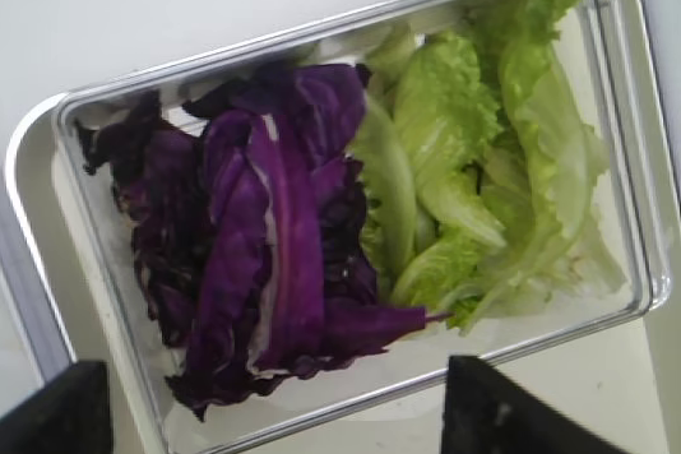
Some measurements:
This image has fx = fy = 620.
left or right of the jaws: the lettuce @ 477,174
right
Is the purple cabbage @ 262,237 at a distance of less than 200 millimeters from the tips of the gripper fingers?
yep
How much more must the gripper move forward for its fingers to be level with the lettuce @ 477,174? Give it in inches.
5.2 inches
